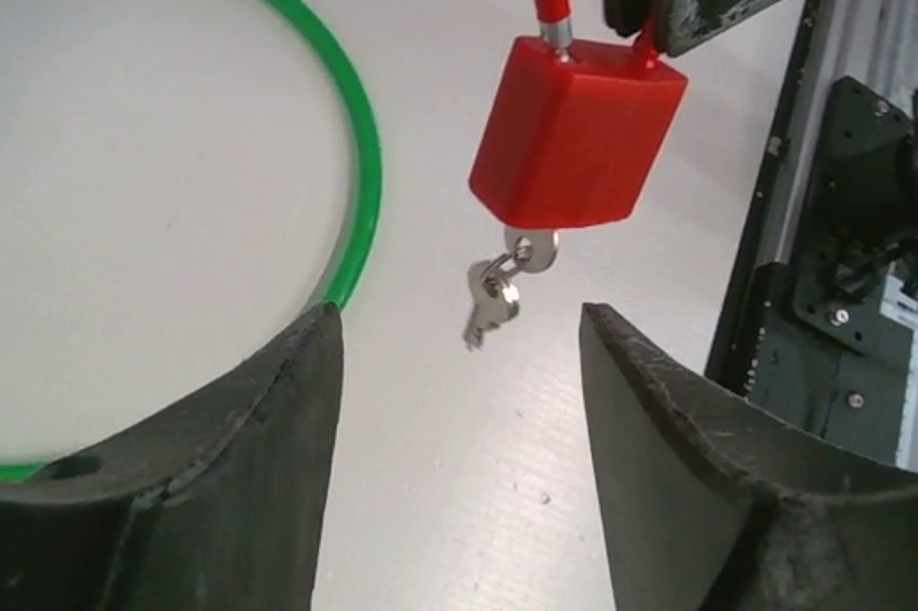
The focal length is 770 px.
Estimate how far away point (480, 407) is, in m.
0.402
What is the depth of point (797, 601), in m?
0.056
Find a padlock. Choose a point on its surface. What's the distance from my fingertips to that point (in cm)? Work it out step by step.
Where the fingertips would meet: pixel (461, 320), depth ~ 14.9 cm
Padlock: pixel (589, 100), depth ~ 12.7 cm
Forward = object depth - fingertip depth = 12.7 - 14.9 = -2.2 cm
Right of the fingertips ~ 2.1 cm
Down from the fingertips ~ -3.9 cm
Straight-line distance = sqrt(forward**2 + right**2 + down**2) = sqrt((-2.2)**2 + 2.1**2 + (-3.9)**2) = 4.9 cm
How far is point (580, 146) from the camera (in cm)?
13.2
